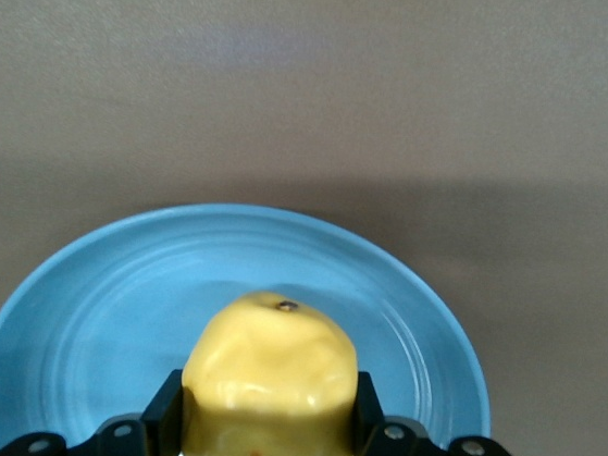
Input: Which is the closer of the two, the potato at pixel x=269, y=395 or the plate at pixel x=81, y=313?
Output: potato
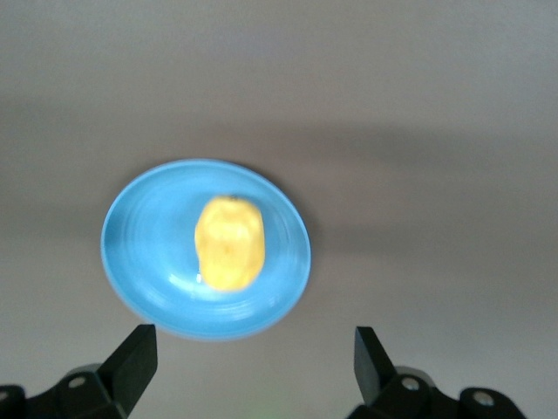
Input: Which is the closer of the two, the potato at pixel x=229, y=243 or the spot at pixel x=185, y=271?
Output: potato at pixel x=229, y=243
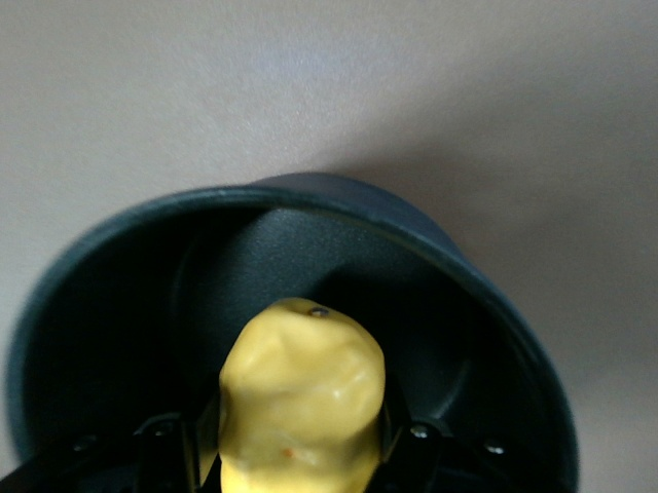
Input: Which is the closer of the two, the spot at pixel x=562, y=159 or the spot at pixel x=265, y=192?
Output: spot at pixel x=265, y=192
